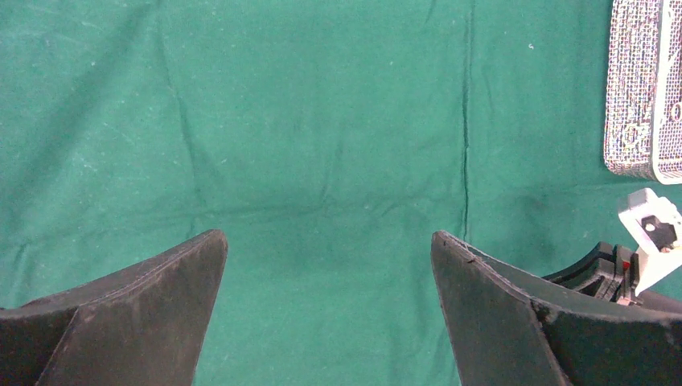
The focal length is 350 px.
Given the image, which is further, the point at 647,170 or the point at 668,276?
the point at 668,276

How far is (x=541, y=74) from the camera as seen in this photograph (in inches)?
16.27

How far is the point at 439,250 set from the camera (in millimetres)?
135

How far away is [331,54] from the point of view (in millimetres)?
353

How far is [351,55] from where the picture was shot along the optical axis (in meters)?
0.357

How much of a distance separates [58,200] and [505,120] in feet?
1.543

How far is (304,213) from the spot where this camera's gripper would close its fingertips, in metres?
0.218

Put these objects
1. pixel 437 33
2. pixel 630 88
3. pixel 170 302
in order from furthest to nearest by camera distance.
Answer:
pixel 630 88, pixel 437 33, pixel 170 302

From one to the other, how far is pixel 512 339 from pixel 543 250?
1.414 feet

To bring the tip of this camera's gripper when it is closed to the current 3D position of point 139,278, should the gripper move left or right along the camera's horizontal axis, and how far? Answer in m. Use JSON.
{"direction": "left", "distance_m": 0.047}

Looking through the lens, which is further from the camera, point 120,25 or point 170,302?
point 120,25

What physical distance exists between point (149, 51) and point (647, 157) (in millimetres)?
535

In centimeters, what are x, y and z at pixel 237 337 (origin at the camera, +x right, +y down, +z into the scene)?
(-10.7, 14.7, 36.4)

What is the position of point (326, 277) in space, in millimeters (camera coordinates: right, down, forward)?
(-13, 88, 380)

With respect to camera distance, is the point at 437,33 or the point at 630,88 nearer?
the point at 437,33

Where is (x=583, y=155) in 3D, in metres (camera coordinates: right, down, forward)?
(0.314, -0.054, 0.442)

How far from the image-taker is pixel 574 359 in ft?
0.190

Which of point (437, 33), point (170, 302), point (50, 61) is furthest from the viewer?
point (437, 33)

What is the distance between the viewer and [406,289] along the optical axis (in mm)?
405

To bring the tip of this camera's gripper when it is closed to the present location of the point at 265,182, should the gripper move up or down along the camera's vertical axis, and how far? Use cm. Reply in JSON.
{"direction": "up", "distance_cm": 3.2}

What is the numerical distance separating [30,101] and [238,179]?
0.607 ft

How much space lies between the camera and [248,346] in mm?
369

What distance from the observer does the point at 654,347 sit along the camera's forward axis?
4.6cm

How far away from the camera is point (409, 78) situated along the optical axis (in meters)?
0.375

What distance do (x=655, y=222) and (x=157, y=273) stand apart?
333 mm

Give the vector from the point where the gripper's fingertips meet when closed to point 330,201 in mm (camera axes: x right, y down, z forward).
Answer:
(-4, -13, 221)

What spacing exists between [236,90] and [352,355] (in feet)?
1.028
